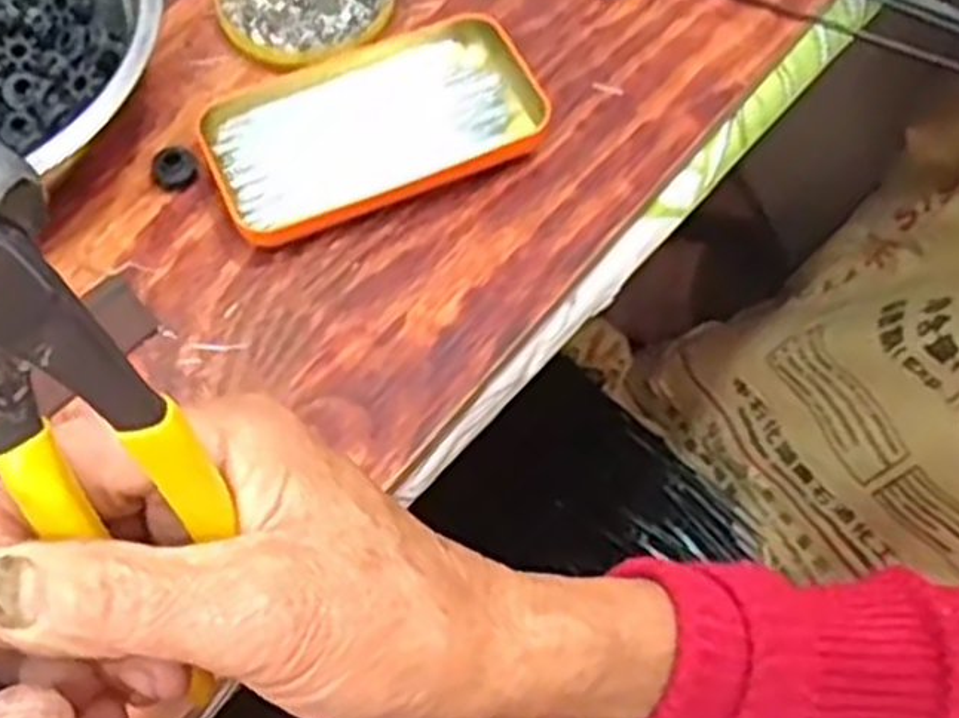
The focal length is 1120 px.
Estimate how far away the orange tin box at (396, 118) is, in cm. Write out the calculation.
Opposite edges: (216, 186), (530, 69)
Real span ≈ 14.6 cm
Span in pixels = √((530 - 216)² + (186 - 69)²) = 335 px
Depth = focal length · real span / span in pixels = 1120 · 14.6 / 335 = 48.8 cm
